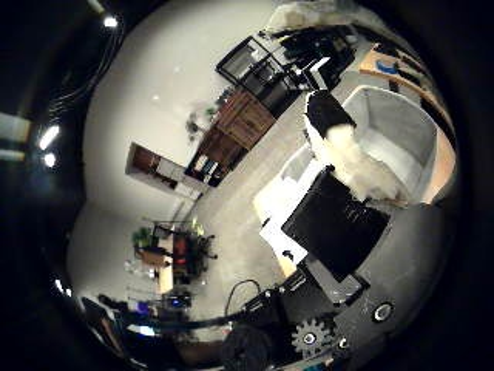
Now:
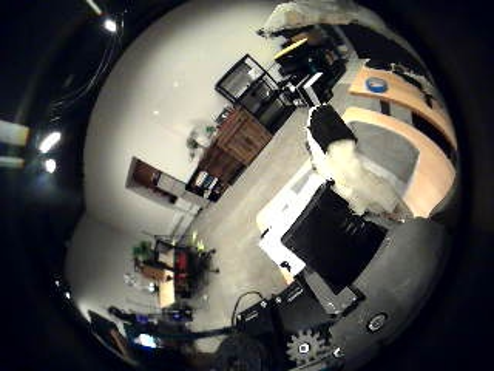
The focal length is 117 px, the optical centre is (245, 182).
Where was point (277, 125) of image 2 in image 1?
[280, 109]
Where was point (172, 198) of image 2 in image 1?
[172, 184]
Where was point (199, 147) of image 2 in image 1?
[199, 130]
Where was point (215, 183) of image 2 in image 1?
[215, 167]
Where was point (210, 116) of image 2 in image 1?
[211, 98]
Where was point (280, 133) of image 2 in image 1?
[283, 117]
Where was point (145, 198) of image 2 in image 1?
[145, 184]
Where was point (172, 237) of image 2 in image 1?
[171, 223]
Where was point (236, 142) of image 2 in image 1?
[238, 126]
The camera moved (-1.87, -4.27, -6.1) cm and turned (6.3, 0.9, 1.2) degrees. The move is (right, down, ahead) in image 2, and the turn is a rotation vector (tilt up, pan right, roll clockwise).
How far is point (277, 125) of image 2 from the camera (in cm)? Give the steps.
Same point in image 1: (280, 109)
Lens distortion: too large to triangulate
Depth by eye ≈ 224.8 cm
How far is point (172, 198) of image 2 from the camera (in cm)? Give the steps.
Same point in image 1: (172, 184)
Lens distortion: too large to triangulate
Depth by eye ≈ 291.2 cm
